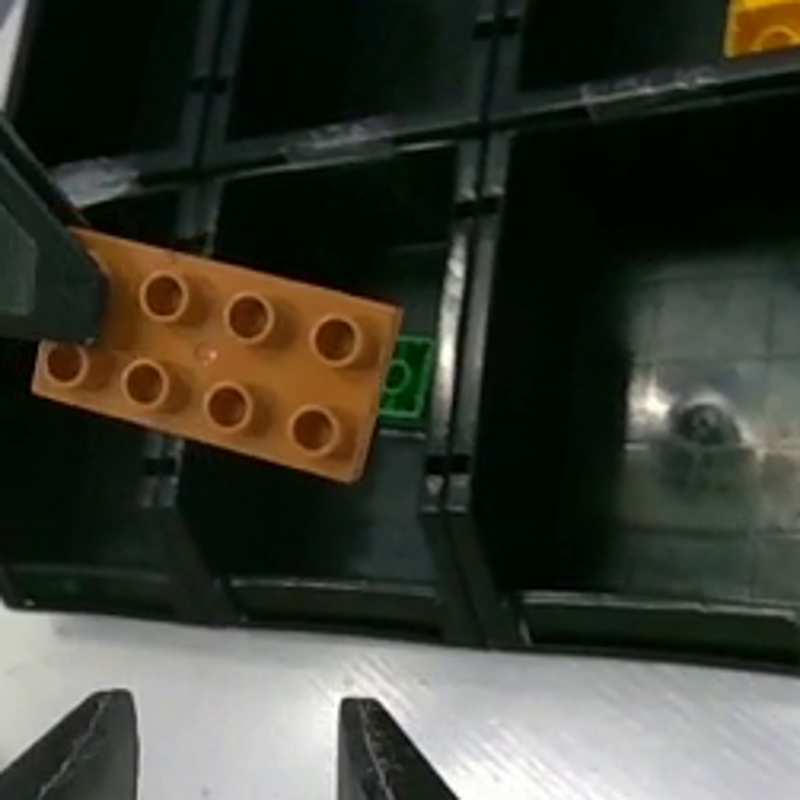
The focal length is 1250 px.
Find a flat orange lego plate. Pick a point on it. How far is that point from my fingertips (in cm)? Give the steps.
Where the fingertips would meet: pixel (231, 719), depth ≈ 14.9 cm
Flat orange lego plate: pixel (224, 364), depth ≈ 22.3 cm
Forward = object depth - fingertip depth = 22.3 - 14.9 = 7.4 cm
Right of the fingertips ≈ -0.4 cm
Down from the fingertips ≈ -5.4 cm
Straight-line distance = sqrt(forward^2 + right^2 + down^2) = sqrt(7.4^2 + (-0.4)^2 + (-5.4)^2) = 9.2 cm
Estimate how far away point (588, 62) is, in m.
0.46
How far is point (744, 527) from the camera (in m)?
0.43
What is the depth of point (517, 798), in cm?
45.8
